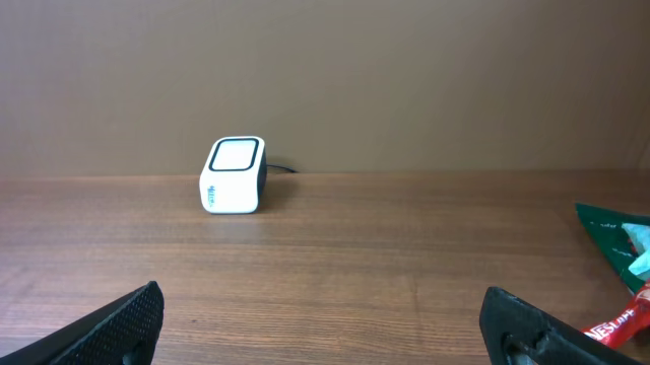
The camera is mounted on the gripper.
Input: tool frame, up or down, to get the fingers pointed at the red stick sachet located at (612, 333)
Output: Down.
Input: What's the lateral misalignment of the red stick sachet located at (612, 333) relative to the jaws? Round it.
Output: Right 10 inches.
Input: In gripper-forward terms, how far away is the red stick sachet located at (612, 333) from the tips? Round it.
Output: ~5 inches.
